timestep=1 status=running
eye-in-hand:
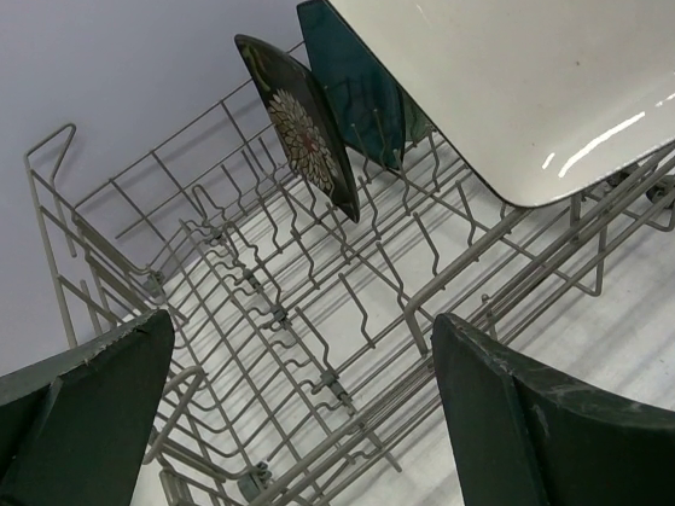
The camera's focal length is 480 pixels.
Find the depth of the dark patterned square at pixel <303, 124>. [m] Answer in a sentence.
From where the picture was taken, the dark patterned square at pixel <303, 124> is about 0.515 m away.

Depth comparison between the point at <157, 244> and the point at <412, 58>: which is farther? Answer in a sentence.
Ranking the point at <157, 244> and the point at <412, 58> by depth, the farther comes out as the point at <157, 244>.

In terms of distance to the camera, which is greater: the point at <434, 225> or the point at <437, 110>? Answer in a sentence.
Given the point at <434, 225> and the point at <437, 110>, the farther one from the lens is the point at <434, 225>.

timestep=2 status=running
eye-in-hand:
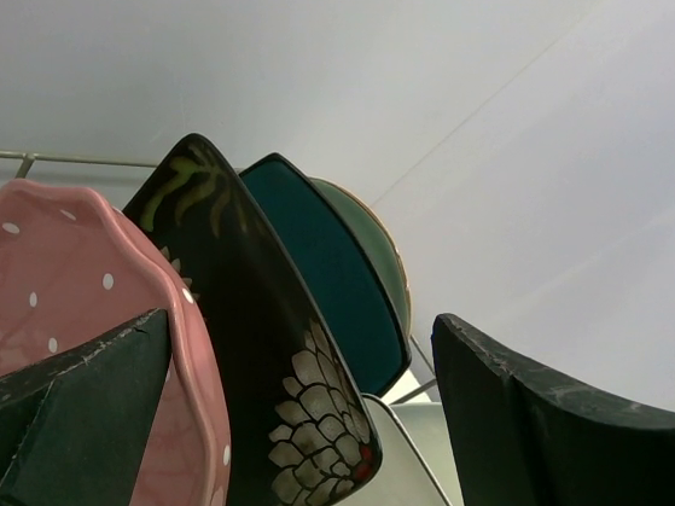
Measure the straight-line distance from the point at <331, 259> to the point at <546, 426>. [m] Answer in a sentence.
distance from the point at <331, 259> to the point at <546, 426> is roughly 0.231 m

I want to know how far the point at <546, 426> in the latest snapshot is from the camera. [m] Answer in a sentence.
From where the picture was taken, the point at <546, 426> in the latest snapshot is about 0.075 m away.

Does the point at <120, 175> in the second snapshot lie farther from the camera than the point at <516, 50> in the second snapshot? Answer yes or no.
No.

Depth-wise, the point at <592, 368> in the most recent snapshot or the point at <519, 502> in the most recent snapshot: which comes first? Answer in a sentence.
When the point at <592, 368> in the most recent snapshot and the point at <519, 502> in the most recent snapshot are compared by distance to the camera, the closer is the point at <519, 502> in the most recent snapshot.

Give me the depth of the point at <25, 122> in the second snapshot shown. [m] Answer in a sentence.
The camera depth at the point at <25, 122> in the second snapshot shown is 0.240 m.

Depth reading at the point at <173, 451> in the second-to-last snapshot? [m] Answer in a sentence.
From where the picture was taken, the point at <173, 451> in the second-to-last snapshot is about 0.319 m away.

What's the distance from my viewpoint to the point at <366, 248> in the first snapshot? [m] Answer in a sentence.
Looking through the camera, the point at <366, 248> in the first snapshot is about 0.545 m away.

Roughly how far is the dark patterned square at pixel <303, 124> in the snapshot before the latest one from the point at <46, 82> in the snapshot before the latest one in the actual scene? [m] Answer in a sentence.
distance from the dark patterned square at pixel <303, 124> in the snapshot before the latest one to the point at <46, 82> in the snapshot before the latest one is roughly 0.277 m

